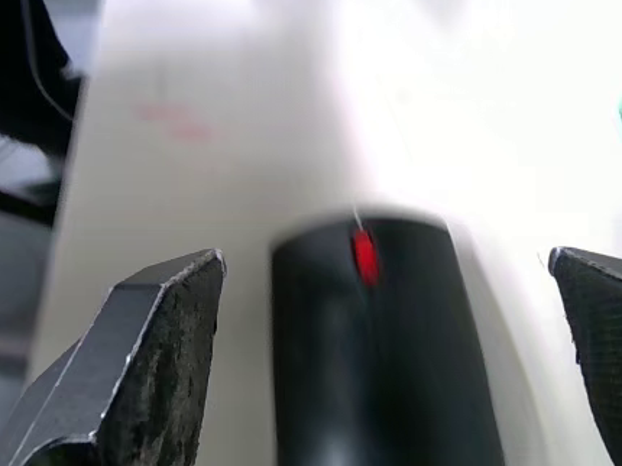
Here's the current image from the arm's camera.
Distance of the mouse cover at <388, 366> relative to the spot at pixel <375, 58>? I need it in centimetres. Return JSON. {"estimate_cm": 14}
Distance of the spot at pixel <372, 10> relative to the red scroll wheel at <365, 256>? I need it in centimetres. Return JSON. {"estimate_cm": 13}
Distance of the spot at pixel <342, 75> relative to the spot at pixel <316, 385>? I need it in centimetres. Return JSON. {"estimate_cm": 13}
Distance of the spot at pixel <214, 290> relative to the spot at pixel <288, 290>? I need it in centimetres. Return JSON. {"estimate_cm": 7}
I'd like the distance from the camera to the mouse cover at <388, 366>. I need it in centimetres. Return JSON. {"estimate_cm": 15}
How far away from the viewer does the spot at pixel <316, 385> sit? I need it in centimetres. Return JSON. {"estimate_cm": 15}
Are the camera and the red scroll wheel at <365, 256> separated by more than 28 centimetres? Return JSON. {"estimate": false}
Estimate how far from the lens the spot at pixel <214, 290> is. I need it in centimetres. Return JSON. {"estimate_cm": 9}
